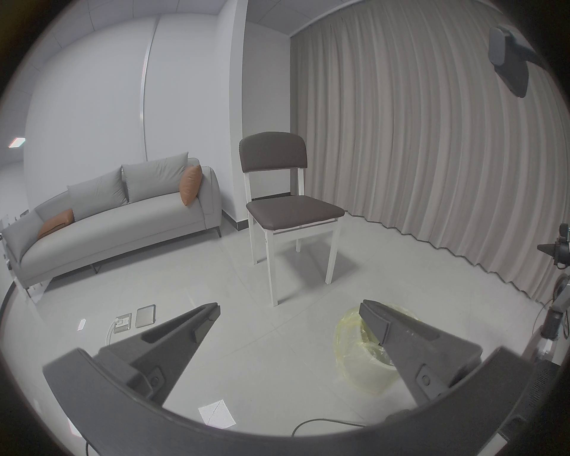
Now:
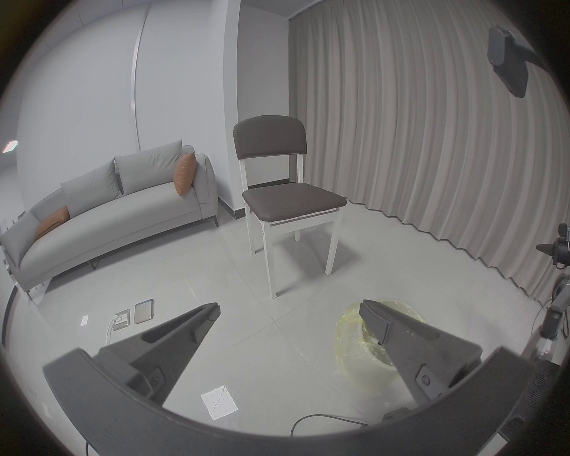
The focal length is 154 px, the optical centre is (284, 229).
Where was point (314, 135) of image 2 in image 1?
[315, 150]
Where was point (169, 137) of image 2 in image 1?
[176, 149]
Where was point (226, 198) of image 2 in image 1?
[229, 210]
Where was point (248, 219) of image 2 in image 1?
[251, 230]
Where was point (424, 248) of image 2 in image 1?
[423, 257]
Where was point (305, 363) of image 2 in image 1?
[305, 368]
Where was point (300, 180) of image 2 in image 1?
[301, 193]
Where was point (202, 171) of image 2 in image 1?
[207, 183]
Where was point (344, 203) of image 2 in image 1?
[342, 213]
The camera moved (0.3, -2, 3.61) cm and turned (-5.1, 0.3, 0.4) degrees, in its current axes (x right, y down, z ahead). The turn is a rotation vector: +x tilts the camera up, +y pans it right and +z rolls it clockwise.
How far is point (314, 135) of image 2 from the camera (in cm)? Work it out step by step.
Same point in image 1: (315, 150)
Lens distortion: too large to triangulate
Depth by eye ~ 184.7 cm
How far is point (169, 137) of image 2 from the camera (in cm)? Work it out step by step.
Same point in image 1: (176, 149)
Lens distortion: too large to triangulate
Depth by eye ~ 127.8 cm
